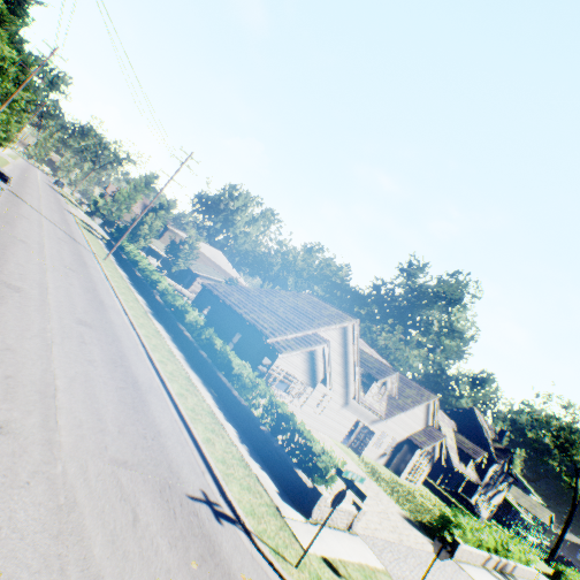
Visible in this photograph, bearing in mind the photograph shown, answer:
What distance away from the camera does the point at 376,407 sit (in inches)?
1200

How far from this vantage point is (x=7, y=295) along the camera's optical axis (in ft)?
37.6

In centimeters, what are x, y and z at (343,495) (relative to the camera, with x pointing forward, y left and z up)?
(904, -125, -481)

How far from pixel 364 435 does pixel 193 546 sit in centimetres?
2437

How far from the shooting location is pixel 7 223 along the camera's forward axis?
19.6 m

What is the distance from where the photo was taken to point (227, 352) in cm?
1921

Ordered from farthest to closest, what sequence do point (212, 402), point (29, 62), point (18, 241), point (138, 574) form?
point (29, 62) → point (18, 241) → point (212, 402) → point (138, 574)

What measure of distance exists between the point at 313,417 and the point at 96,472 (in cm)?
2058

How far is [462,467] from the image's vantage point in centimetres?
4383

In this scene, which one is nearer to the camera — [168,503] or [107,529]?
[107,529]

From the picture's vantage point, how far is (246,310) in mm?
24911

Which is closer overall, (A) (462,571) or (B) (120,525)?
(B) (120,525)

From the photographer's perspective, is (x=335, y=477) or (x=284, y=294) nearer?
(x=335, y=477)

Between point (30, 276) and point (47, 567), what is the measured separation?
41.8 feet

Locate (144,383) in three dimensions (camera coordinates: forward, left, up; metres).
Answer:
(12.75, 5.03, -3.19)

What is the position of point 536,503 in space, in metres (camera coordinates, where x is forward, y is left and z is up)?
(72.52, -45.81, -39.44)

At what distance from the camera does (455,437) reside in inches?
1853

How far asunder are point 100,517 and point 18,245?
16056 mm

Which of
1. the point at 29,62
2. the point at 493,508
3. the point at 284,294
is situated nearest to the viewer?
the point at 284,294

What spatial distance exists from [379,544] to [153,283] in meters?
23.4

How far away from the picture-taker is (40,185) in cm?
5484

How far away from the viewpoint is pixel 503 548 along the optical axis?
86.5 ft

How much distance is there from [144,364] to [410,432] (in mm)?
27741
